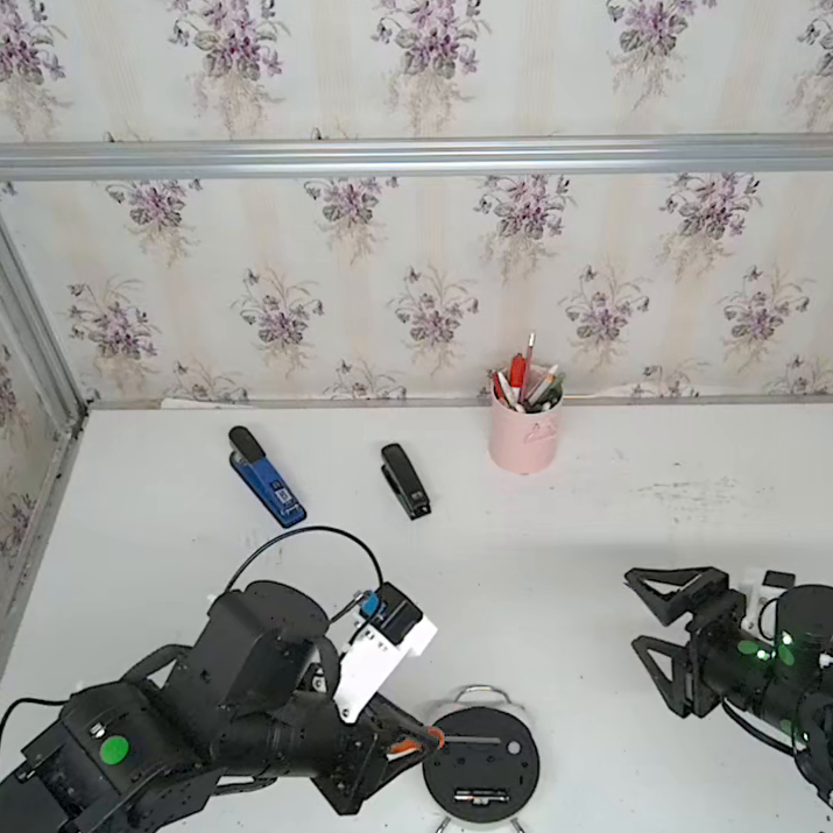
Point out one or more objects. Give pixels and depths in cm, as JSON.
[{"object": "blue black stapler", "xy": [274, 492], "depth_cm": 108.2}, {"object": "red pen in cup", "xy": [519, 364], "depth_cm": 109.1}, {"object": "pink pen cup", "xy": [524, 425], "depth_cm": 108.5}]
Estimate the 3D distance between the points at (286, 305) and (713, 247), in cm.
56.7
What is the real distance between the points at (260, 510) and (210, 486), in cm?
8.0
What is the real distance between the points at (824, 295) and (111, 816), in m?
1.069
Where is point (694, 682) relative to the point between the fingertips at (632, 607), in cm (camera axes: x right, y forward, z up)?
3.5, -8.1, -5.0
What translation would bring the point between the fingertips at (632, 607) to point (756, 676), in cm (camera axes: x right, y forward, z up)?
7.1, -12.3, -3.6
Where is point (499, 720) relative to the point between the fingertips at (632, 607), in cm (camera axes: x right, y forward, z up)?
-11.7, 9.7, -13.2
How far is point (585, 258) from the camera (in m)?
1.104
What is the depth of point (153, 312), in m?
1.145
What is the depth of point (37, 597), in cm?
103.3
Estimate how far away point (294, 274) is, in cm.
111.3
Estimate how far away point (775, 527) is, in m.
1.107
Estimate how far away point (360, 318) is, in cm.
116.3
